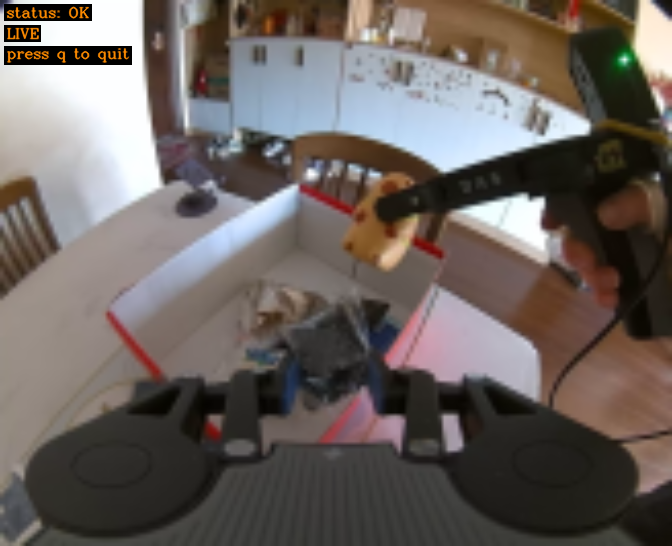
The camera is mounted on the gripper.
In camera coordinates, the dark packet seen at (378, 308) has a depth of 34.6 cm.
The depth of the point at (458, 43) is 140.7 cm.
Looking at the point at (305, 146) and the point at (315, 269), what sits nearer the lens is the point at (315, 269).
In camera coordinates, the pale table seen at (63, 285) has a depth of 36.3 cm.
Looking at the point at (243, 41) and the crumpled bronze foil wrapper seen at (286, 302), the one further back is the point at (243, 41).
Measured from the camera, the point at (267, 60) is 181.9 cm away.
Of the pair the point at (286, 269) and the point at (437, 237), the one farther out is the point at (437, 237).
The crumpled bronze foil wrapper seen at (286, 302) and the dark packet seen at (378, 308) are 10.1 cm apart.
